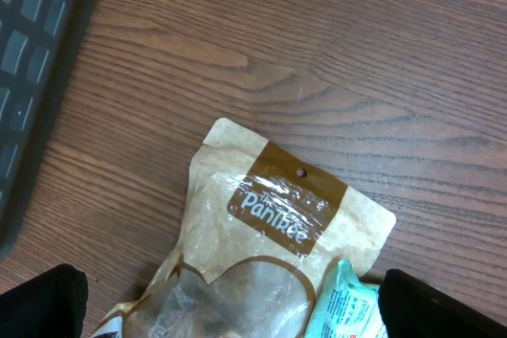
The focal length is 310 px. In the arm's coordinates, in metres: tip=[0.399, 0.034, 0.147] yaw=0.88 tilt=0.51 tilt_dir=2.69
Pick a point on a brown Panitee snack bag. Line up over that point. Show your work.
Brown Panitee snack bag: at (278, 220)
Spot straight below the gripper: (251, 227)
Gap right in the picture ≈ 0.020 m
Gap up in the picture ≈ 0.006 m
Picture right, in the arm's axes = (cos(yaw), sin(yaw)) = (cos(0.88), sin(0.88)) = (0.637, 0.771)
Picture up, in the arm's axes = (-sin(yaw), cos(yaw)) = (-0.771, 0.637)
Move = gap right × picture right + gap up × picture up = 0.020 × (0.637, 0.771) + 0.006 × (-0.771, 0.637) = (0.008, 0.019) m
Target = tip + move = (0.399, 0.034) + (0.008, 0.019) = (0.407, 0.053) m
Distance to move = √(0.008² + 0.019²) = 0.021 m
Lined up before the move (within 0.02 m)? 0.021 ≥ 0.02, so no
